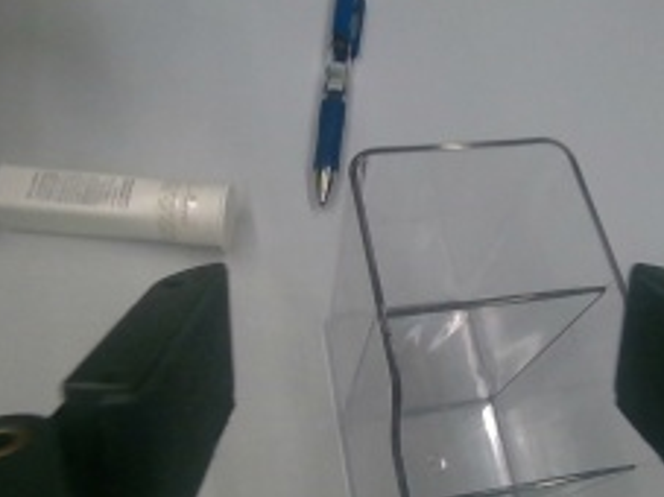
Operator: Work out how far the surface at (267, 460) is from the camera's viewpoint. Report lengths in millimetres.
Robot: 223
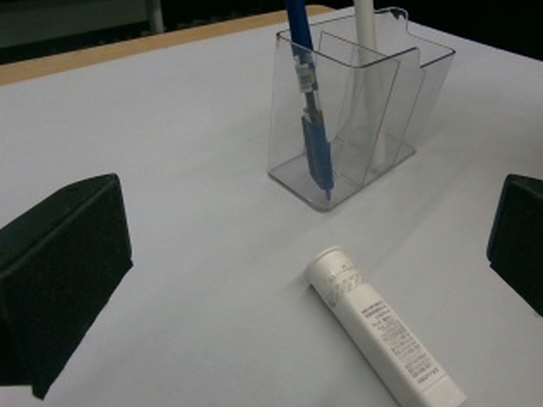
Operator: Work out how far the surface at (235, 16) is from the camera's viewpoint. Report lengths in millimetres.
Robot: 2647
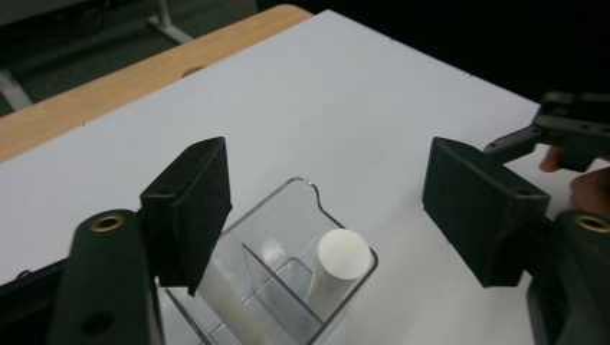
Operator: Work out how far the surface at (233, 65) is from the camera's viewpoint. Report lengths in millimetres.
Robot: 404
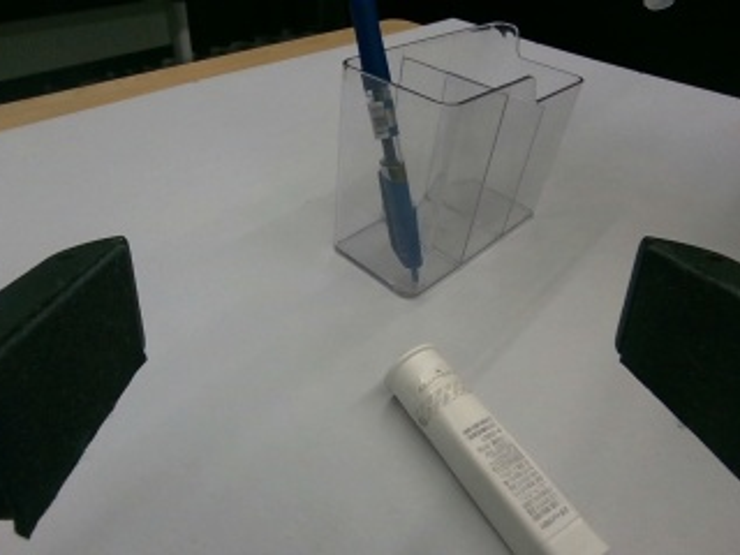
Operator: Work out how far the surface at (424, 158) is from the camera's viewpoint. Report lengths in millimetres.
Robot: 209
